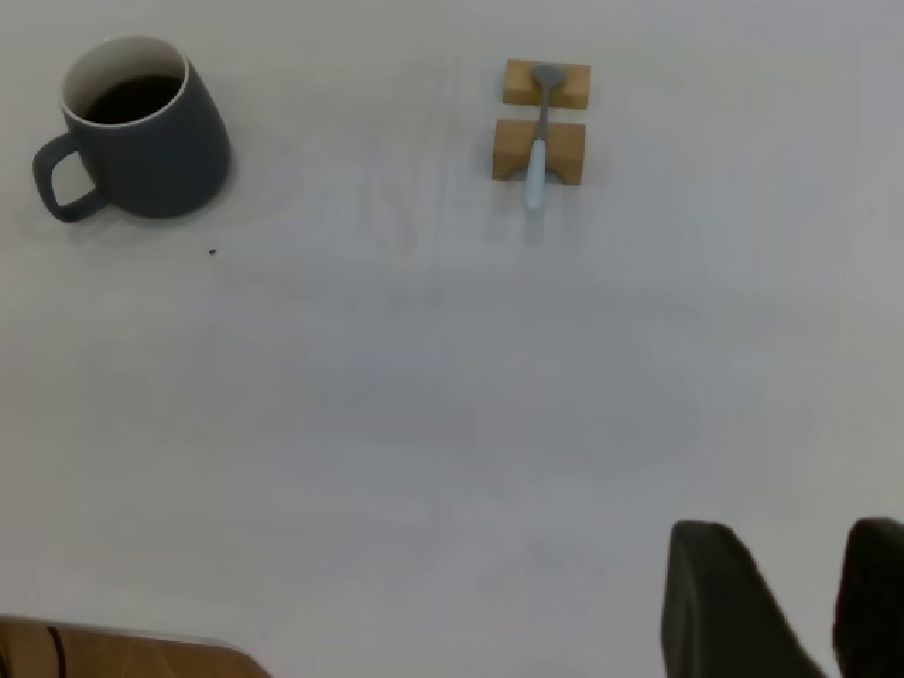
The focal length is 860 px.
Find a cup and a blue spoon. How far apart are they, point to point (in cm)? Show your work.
Cup: pixel (143, 141), depth ≈ 51.5 cm
Blue spoon: pixel (537, 158), depth ≈ 55.8 cm
Difference in the image plane ≈ 23.9 cm
Depth difference = 55.8 − 51.5 = 4.3 cm
Straight-line distance = √(difference in the image plane² + depth difference²) = √(23.9² + 4.3²) = 24.3 cm
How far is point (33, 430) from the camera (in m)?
0.498
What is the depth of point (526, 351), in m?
0.521
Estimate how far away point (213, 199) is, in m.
0.576
